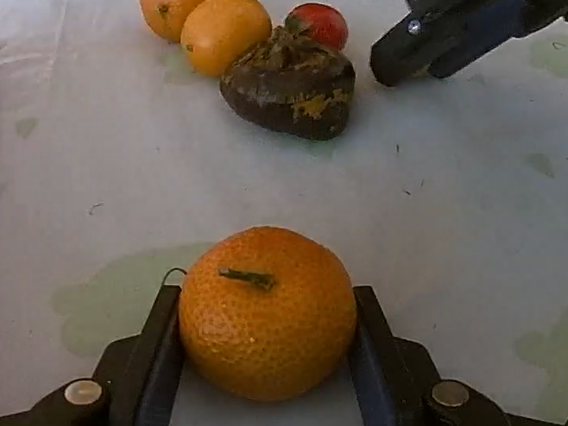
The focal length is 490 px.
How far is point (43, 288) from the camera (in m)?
0.132
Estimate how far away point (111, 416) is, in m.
0.072
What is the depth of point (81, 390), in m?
0.075
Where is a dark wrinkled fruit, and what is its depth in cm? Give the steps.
Location: (291, 84)
Endpoints: (235, 61), (350, 108)
Apparent size = sqrt((350 - 235)^2 + (108 - 61)^2) = 124 px
True size: about 4.5 cm
Depth = focal length * true size / apparent size = 490 * 4.5 / 124 = 17.8 cm
